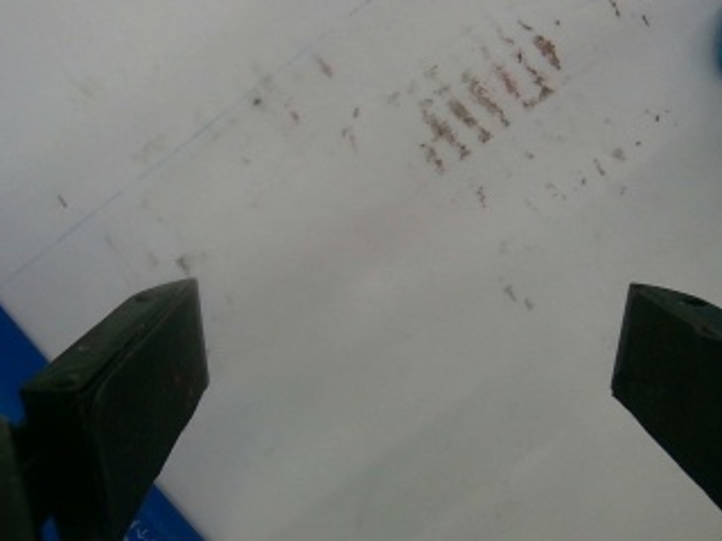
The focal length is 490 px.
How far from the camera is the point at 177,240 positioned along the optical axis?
0.721 feet

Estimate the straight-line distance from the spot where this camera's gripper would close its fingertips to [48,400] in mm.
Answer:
73

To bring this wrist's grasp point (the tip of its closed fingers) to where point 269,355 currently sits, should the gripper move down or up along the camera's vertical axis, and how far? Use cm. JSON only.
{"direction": "down", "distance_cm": 3.1}

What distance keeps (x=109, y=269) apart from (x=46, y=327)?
0.040m

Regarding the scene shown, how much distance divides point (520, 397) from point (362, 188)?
123 millimetres

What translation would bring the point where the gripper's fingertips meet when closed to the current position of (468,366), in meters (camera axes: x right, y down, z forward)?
(0.041, 0.037, 0.116)

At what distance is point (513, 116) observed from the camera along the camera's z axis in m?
0.220

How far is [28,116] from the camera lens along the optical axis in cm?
21.0

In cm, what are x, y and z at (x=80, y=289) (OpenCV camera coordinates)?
(-12.7, 0.9, 22.0)

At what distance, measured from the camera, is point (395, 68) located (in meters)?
0.215

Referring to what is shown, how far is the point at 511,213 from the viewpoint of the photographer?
224 millimetres

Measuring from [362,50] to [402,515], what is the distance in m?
0.215

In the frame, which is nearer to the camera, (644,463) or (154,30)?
(154,30)

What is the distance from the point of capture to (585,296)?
22.9 centimetres

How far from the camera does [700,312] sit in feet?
0.258

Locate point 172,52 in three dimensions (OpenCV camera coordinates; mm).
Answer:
(-81, -94, 209)

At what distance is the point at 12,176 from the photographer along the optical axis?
21.2 cm

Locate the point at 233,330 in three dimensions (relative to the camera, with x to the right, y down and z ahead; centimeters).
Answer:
(-5.8, 2.7, 22.3)

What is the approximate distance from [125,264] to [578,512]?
245 millimetres

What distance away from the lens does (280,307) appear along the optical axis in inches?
8.80

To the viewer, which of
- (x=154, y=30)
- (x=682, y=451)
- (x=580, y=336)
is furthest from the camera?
(x=580, y=336)

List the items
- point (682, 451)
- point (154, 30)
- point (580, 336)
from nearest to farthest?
point (682, 451) < point (154, 30) < point (580, 336)

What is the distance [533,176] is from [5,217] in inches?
9.31

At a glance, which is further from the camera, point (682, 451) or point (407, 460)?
point (407, 460)

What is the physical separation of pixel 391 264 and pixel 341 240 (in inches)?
0.99

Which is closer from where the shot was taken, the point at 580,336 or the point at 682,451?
the point at 682,451

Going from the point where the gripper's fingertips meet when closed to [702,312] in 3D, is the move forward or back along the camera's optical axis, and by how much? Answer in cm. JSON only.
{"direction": "back", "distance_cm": 3.5}
